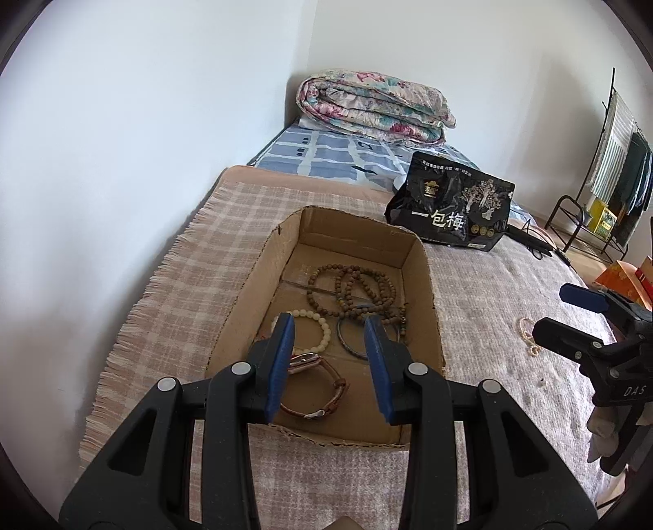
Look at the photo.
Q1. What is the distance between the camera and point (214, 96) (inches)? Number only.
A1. 14.0

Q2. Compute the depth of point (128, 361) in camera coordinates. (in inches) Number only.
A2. 7.0

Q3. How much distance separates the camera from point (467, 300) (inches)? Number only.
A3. 12.8

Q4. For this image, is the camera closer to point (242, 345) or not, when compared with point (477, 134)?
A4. Yes.

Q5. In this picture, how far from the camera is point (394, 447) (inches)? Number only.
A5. 4.9

